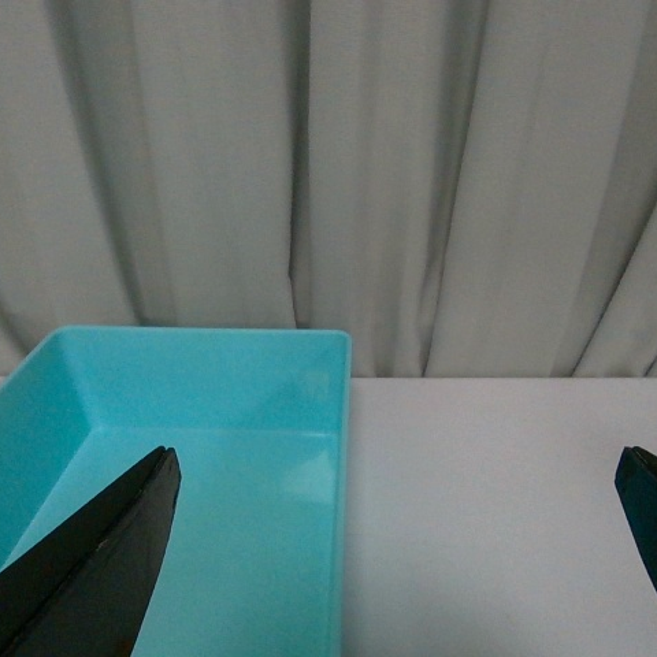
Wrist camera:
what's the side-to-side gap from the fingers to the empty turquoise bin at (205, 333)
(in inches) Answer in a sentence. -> The left/right gap between the gripper fingers and the empty turquoise bin at (205, 333) measures 4.5 inches to the left.
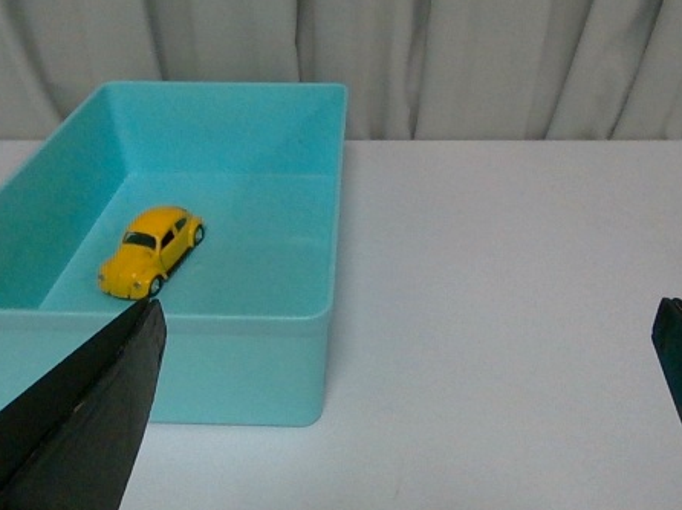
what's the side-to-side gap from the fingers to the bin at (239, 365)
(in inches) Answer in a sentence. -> The left/right gap between the gripper fingers and the bin at (239, 365) measures 2.6 inches to the left.
